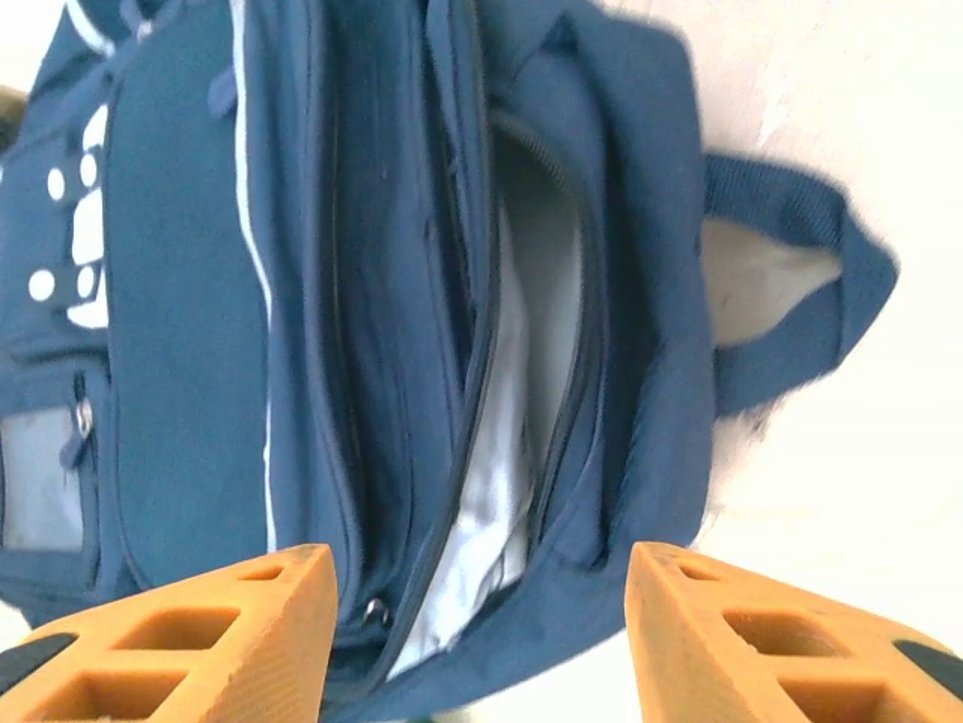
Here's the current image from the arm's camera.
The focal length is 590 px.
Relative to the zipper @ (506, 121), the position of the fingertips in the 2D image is lower.
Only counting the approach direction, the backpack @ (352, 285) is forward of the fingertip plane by 11 cm.
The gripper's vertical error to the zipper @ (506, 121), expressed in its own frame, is 6 cm up.
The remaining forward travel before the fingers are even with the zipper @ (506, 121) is 9 cm.
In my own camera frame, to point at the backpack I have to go up.
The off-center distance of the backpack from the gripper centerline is 4 cm left.
